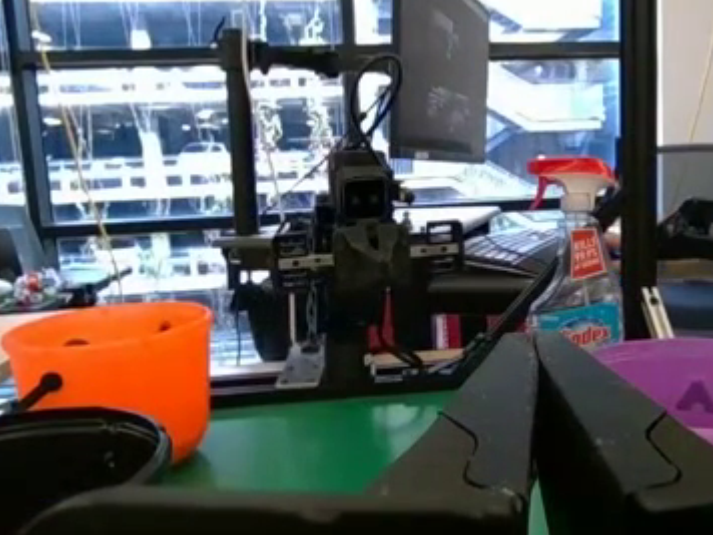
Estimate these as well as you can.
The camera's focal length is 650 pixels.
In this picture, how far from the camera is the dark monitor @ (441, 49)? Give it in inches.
46.1 in
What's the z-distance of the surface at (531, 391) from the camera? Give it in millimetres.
82 mm
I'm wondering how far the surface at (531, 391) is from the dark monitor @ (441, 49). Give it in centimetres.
117.5 cm
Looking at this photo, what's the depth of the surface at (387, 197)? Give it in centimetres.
64.1 cm
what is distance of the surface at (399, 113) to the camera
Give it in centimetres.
101.6 cm
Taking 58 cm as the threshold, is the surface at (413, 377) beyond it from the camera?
yes
